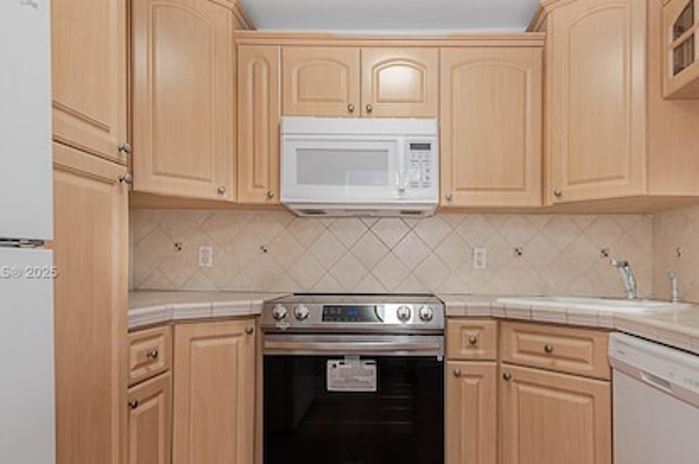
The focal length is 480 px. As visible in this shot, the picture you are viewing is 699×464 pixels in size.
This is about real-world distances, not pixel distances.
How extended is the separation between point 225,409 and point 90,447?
62 cm

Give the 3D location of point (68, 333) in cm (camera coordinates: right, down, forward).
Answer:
(-66, 25, 116)

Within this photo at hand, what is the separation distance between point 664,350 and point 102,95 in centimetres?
162

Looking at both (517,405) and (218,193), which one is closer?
(517,405)

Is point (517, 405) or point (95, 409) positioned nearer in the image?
point (95, 409)

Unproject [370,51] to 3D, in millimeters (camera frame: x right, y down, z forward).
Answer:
(105, -808, 2241)

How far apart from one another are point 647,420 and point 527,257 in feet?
3.95

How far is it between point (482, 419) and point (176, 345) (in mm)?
1196

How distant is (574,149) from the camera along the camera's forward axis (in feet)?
6.45

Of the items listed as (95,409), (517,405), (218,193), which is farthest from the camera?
(218,193)

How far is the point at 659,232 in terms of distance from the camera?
2.22 m

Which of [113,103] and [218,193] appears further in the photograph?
[218,193]

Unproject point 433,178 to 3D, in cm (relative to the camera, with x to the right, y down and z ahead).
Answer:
(37, -23, 210)

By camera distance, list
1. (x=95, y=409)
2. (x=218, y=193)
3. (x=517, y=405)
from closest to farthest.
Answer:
(x=95, y=409) → (x=517, y=405) → (x=218, y=193)

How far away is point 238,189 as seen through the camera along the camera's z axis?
2228 mm

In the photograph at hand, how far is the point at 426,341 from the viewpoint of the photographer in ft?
5.87

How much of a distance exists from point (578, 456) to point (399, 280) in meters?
1.16

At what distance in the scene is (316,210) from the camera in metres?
2.24

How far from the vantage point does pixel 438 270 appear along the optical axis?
241 centimetres

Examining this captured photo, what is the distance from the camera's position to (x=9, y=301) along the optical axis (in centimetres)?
75

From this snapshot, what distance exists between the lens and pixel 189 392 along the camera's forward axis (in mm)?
1745

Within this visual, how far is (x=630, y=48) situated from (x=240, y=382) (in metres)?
2.00

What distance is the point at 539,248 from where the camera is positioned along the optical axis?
2359 mm
